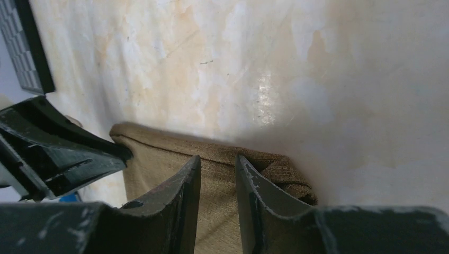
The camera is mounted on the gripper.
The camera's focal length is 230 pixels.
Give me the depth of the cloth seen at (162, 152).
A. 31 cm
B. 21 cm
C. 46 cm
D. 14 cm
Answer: B.
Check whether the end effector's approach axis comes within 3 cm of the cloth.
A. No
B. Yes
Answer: A.
